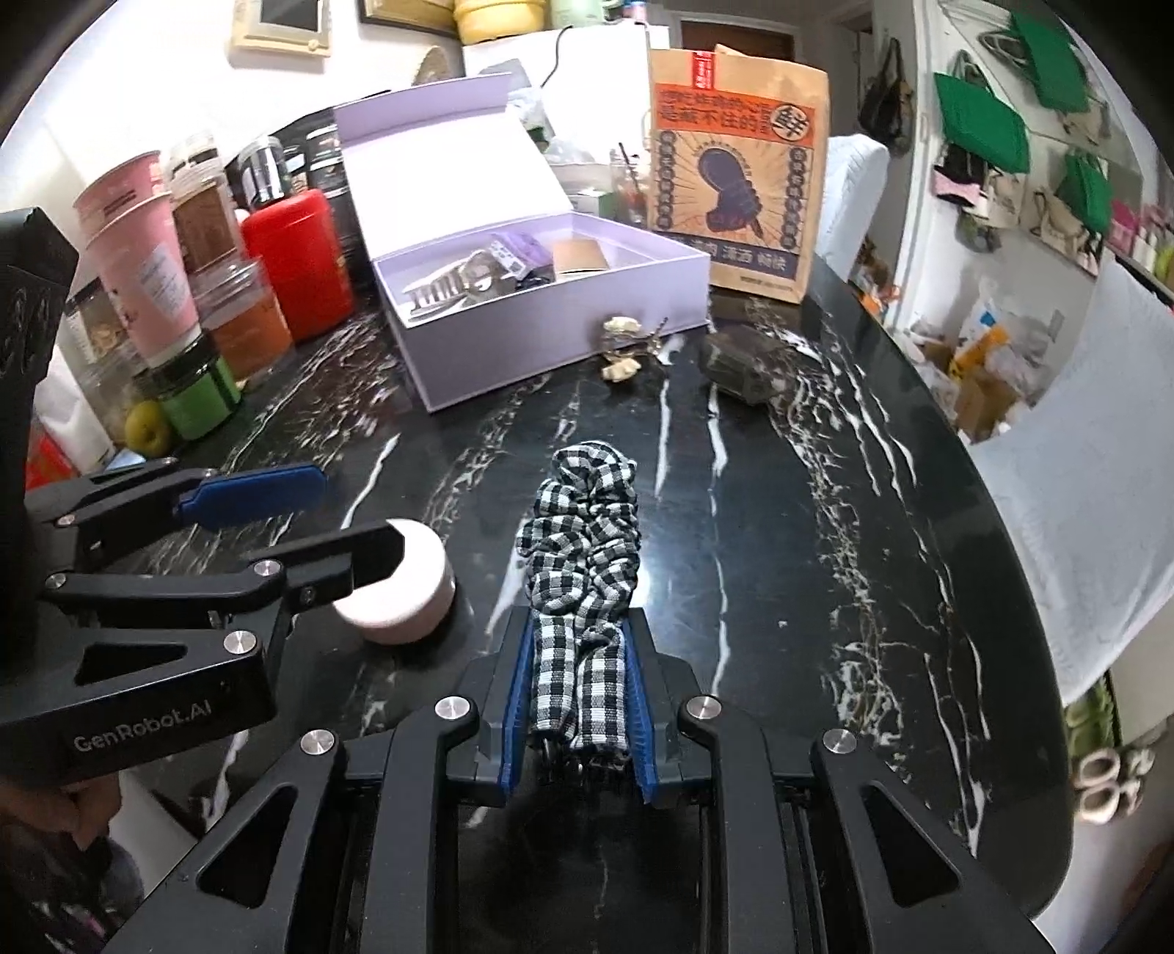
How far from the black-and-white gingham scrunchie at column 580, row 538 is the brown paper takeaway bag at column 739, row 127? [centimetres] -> 37.4 cm
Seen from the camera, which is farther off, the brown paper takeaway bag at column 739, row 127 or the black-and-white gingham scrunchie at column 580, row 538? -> the brown paper takeaway bag
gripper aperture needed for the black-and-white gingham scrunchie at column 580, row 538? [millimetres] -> 27 mm
